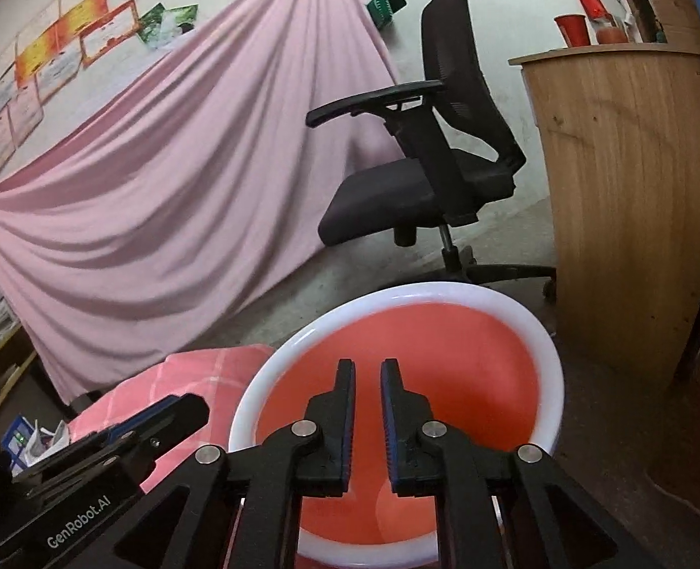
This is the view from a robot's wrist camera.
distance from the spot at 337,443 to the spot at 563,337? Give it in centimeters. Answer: Roughly 87.7 cm.
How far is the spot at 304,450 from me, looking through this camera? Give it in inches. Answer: Roughly 2.8 in.
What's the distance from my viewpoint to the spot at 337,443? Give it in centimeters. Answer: Roughly 7.6 cm.
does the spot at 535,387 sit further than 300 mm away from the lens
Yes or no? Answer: No.
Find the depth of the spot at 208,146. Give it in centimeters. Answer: Roughly 88.5 cm.
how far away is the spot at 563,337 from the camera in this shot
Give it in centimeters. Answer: Roughly 71.2 cm.
